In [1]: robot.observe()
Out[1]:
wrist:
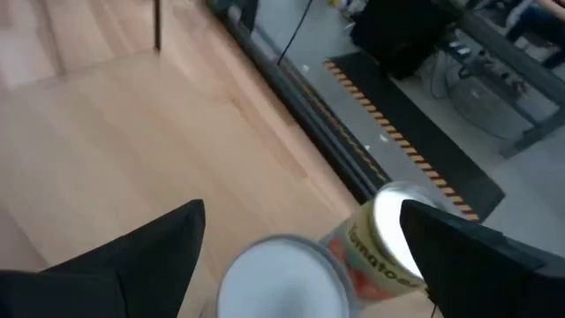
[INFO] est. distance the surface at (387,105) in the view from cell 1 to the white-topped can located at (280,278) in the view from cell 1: 215.7 cm.
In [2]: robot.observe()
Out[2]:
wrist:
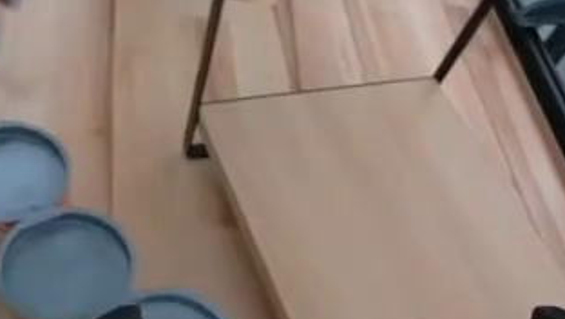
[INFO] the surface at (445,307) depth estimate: 34.0 cm.
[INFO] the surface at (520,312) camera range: 35.3 cm.
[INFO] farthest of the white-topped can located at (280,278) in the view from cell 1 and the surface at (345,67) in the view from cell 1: The surface at (345,67) in the view from cell 1.
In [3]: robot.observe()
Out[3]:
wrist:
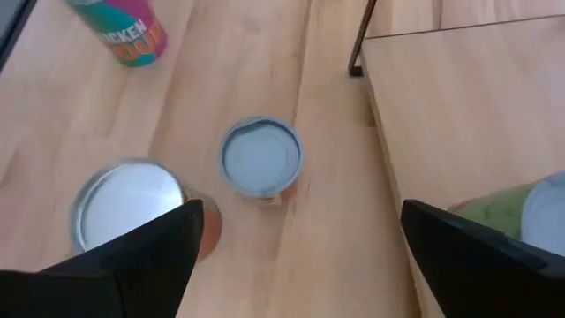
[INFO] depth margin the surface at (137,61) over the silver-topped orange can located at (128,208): 13.5 cm.
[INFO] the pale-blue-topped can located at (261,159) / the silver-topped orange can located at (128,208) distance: 9.7 cm.
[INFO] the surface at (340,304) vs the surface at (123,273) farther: The surface at (340,304).
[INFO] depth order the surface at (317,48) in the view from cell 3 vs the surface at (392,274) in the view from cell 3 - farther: The surface at (317,48) in the view from cell 3.
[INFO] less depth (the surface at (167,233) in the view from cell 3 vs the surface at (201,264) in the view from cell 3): The surface at (167,233) in the view from cell 3.
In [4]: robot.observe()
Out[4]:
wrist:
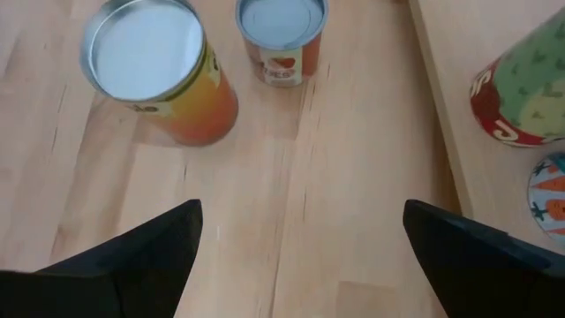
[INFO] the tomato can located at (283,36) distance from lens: 20.1 cm.
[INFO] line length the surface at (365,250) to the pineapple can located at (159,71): 18.6 cm.
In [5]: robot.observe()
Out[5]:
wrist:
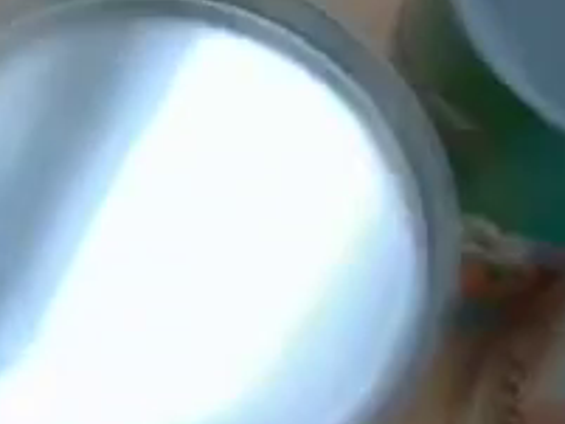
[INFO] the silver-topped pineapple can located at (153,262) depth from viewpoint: 10.3 cm.
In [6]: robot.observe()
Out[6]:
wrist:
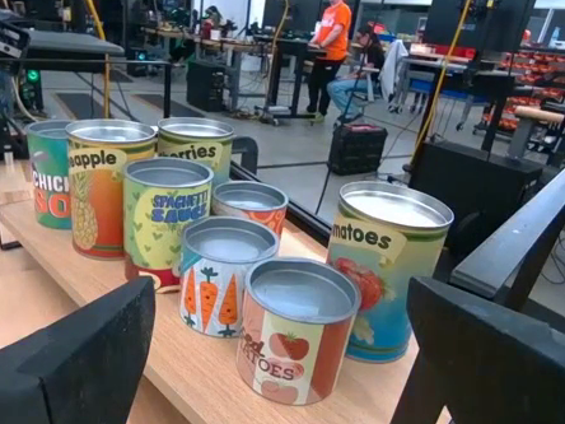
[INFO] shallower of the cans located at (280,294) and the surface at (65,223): The cans located at (280,294).
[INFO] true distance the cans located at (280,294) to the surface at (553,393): 17.4 cm.
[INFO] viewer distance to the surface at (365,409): 23.7 cm.
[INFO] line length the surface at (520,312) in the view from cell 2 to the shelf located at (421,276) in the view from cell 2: 6.8 cm.
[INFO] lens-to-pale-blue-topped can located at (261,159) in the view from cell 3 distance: 22.2 cm.
